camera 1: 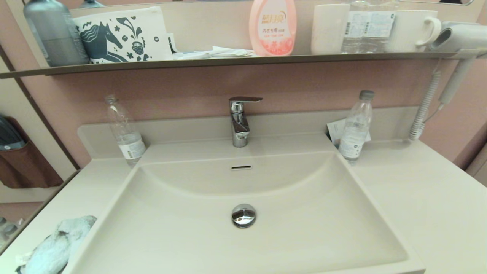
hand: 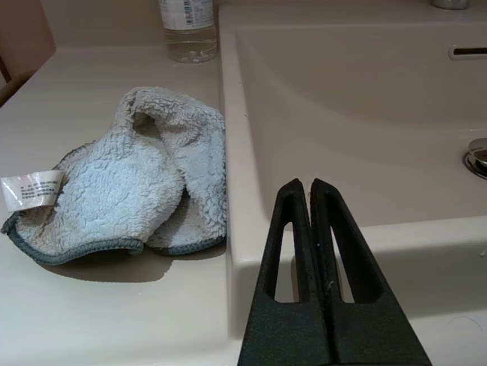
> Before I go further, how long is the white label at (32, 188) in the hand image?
The real-world length of the white label at (32, 188) in the hand image comes to approximately 3.0cm.
